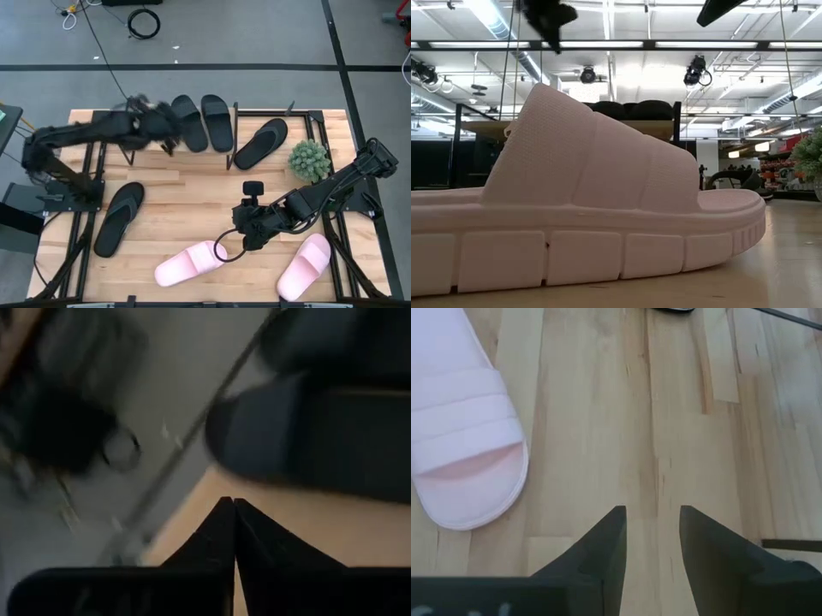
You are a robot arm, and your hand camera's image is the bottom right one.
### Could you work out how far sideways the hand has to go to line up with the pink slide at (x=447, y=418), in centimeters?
Just about 16 centimeters left.

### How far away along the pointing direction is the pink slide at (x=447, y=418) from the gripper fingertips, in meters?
That'd be 0.13 meters.

